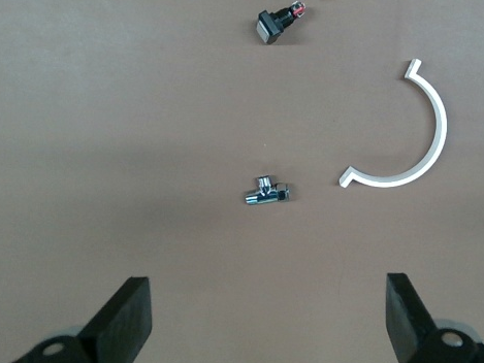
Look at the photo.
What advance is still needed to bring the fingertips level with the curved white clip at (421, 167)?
0.370 m
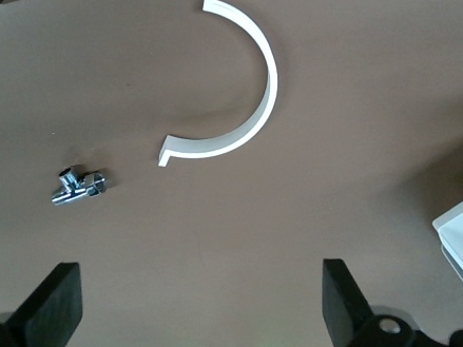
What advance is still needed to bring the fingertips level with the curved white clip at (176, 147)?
0.258 m
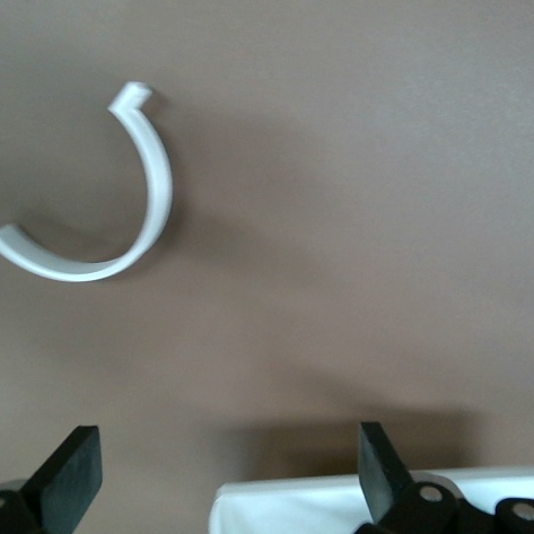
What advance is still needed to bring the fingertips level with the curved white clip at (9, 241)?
0.201 m
